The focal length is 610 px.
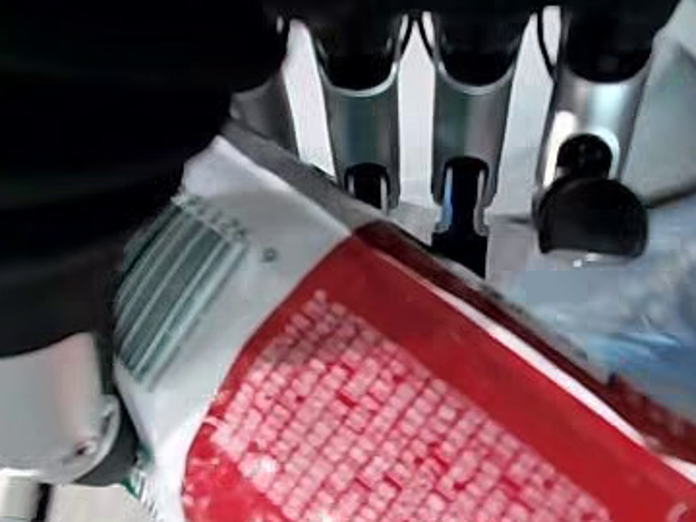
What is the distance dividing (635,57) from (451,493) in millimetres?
76

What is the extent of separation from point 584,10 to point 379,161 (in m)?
0.076

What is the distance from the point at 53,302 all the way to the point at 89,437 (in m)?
0.029

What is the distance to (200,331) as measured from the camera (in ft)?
0.274

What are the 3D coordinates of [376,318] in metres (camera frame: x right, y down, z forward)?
(0.004, 0.008, 0.079)

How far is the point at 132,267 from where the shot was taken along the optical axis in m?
0.089

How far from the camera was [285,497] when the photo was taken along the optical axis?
76 millimetres

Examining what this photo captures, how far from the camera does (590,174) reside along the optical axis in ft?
0.384

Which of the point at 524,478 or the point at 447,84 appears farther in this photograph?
the point at 447,84

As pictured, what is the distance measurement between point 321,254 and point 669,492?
0.052m

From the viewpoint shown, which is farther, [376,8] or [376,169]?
[376,169]

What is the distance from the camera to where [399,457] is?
2.88 inches

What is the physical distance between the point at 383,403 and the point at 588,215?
2.34 inches

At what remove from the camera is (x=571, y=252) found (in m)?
0.113

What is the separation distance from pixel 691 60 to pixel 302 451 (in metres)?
0.347

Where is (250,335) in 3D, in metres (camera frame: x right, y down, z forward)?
(-0.013, 0.010, 0.081)

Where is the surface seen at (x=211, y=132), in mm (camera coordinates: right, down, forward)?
(-14, -14, 66)

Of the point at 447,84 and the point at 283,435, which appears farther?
the point at 447,84

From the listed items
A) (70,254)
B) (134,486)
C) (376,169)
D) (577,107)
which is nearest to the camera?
(70,254)

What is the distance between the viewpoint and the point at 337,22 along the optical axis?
0.242 feet

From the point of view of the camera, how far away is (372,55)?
0.369 feet

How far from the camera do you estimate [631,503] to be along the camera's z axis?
68mm

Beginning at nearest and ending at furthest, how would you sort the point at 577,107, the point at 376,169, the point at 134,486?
the point at 134,486 → the point at 577,107 → the point at 376,169
